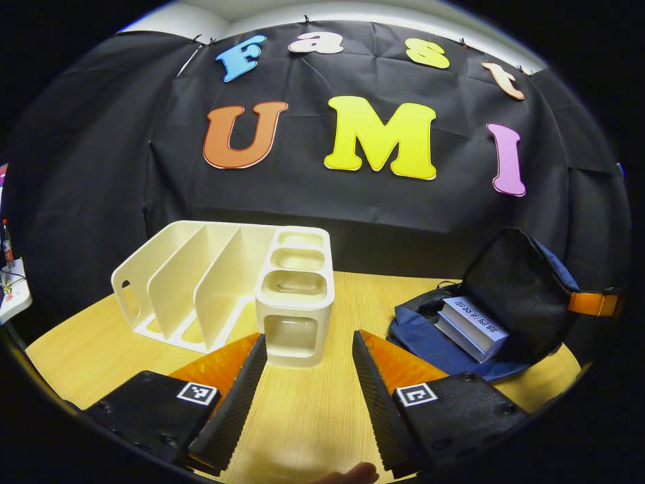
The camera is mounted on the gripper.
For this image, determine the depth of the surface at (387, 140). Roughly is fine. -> 58 cm.
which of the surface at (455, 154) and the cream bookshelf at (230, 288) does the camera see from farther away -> The surface at (455, 154).
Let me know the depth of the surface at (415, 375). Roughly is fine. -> 8 cm.
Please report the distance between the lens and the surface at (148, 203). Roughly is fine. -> 66 cm.
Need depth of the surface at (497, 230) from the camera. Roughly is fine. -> 57 cm.
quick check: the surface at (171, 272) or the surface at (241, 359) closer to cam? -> The surface at (241, 359).
